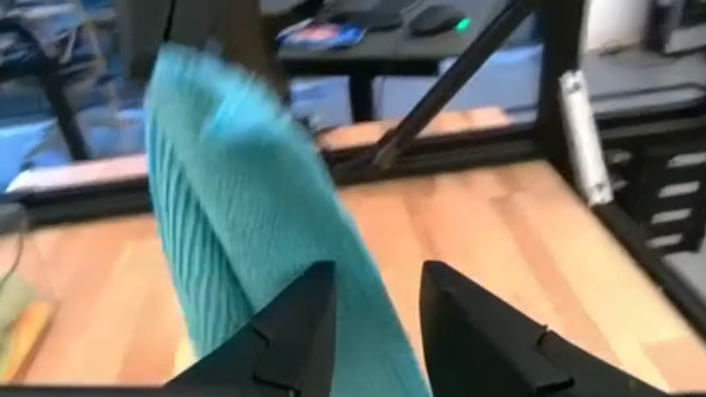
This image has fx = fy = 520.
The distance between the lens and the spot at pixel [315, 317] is three inches.
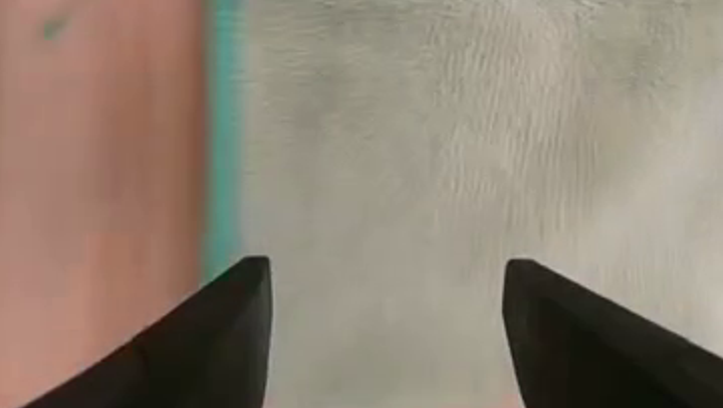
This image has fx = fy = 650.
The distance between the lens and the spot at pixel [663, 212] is seven inches.
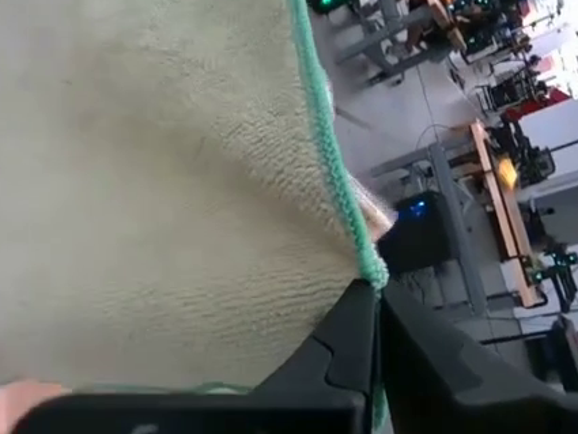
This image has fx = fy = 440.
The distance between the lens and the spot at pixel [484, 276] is one hundred twenty-six inches.
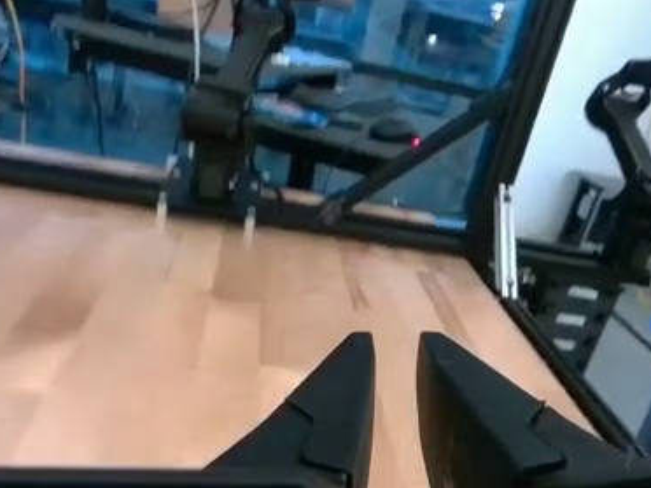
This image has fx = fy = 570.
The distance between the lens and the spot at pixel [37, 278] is twenty inches.
